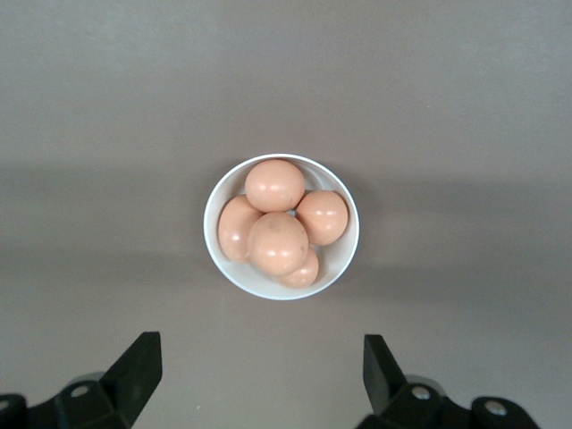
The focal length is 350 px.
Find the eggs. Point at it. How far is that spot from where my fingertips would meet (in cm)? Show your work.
Where the fingertips would meet: at (265, 341), depth ≈ 16.4 cm
Eggs: at (277, 243), depth ≈ 23.0 cm
Ahead = object depth - fingertip depth = 23.0 - 16.4 = 6.6 cm
Right of the fingertips ≈ 0.4 cm
Down from the fingertips ≈ -4.1 cm
Total distance = sqrt(ahead^2 + right^2 + down^2) = sqrt(6.6^2 + 0.4^2 + (-4.1)^2) = 7.8 cm
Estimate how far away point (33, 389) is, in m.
0.377
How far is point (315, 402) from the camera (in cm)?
36.5
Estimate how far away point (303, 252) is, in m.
0.235
